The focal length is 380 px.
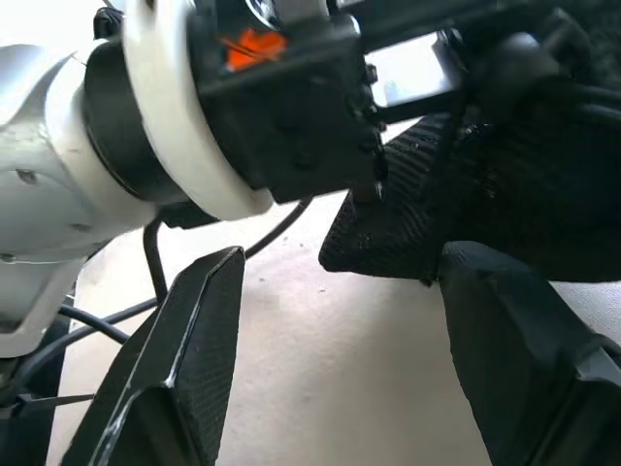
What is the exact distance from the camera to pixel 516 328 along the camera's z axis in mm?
62

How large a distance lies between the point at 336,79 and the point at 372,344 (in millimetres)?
119

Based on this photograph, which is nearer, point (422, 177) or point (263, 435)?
point (422, 177)

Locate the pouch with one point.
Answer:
(466, 203)

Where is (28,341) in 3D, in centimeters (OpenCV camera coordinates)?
(-10.6, 4.1, 14.5)

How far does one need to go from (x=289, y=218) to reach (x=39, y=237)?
5.78 inches

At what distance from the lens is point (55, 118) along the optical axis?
91 mm

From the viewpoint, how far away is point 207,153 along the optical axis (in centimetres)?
8.3

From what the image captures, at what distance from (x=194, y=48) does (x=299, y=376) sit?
5.64 inches

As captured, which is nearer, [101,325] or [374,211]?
[374,211]

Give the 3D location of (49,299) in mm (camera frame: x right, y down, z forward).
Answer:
(-94, 24, 140)

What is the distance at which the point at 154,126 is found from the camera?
0.266 ft

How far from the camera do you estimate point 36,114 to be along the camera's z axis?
9.1 cm

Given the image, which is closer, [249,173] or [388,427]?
[249,173]

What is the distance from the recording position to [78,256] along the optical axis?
130 millimetres

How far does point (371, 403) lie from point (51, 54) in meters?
0.149

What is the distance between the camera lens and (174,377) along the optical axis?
5.6cm

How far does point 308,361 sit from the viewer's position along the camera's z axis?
0.179m
